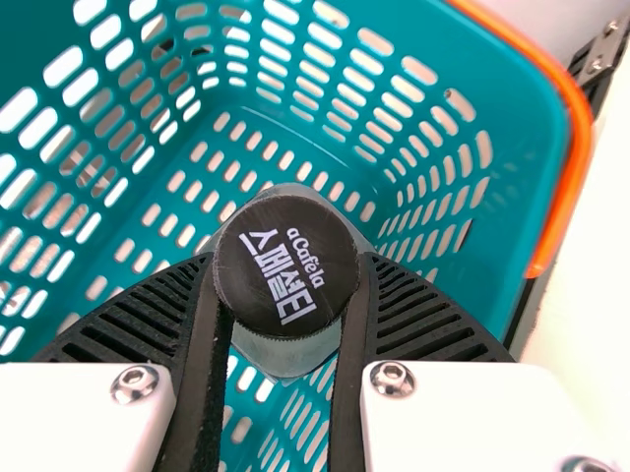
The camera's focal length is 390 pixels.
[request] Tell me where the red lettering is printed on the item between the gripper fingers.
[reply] The lettering is white, not red, and it is printed on the dark top of the item.
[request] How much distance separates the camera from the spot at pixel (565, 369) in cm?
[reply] 21.5 centimeters.
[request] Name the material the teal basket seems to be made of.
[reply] Plastic
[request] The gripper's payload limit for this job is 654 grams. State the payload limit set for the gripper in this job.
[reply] The gripper's payload limit is 654 grams.
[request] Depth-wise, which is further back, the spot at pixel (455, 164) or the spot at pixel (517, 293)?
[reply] The spot at pixel (455, 164).
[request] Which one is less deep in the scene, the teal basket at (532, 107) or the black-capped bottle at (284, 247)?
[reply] The black-capped bottle.
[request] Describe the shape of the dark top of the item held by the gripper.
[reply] Round, like a disc
